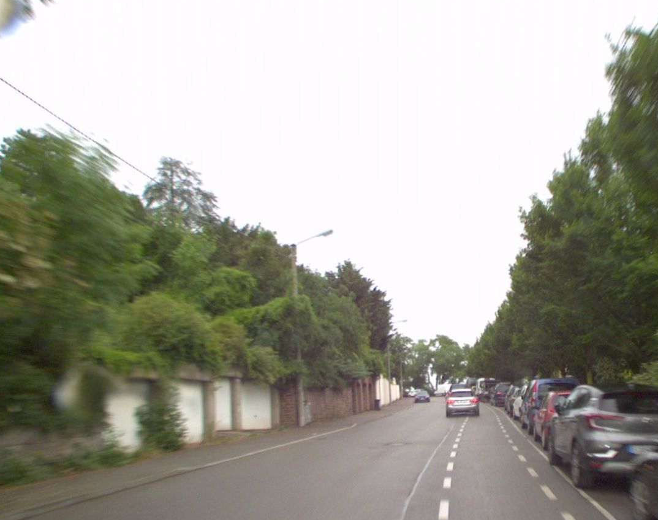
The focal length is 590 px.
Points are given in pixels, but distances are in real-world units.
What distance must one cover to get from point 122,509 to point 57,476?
12.7 feet

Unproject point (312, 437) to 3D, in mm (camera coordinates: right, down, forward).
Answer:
(-564, 6078, 20315)

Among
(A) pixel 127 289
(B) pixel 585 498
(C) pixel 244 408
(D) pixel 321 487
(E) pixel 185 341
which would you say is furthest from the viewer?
(C) pixel 244 408

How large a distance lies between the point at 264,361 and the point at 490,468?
15.7 metres

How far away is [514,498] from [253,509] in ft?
11.3

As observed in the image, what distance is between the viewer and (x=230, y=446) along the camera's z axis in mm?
17567

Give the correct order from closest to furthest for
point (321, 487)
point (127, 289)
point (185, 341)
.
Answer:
point (321, 487) → point (127, 289) → point (185, 341)

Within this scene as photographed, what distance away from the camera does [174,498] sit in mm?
8495

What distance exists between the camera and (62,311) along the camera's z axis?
39.6 ft

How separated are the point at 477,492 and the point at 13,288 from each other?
7.40 metres

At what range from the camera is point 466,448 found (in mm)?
13615

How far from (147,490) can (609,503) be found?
701cm

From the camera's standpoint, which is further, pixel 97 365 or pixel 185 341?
pixel 185 341

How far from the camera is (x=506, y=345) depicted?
140 feet

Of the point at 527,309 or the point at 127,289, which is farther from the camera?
the point at 527,309

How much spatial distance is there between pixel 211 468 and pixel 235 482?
2.61 meters

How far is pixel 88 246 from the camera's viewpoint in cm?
1062

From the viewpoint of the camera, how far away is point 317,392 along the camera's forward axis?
3114 centimetres

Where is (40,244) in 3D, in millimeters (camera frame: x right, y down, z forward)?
(-4142, -135, 9558)

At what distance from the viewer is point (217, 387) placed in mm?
20674

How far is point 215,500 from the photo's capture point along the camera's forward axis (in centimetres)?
817

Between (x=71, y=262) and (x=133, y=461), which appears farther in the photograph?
(x=133, y=461)

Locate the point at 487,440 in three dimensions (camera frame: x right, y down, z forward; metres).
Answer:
(4.50, 4.93, 15.76)
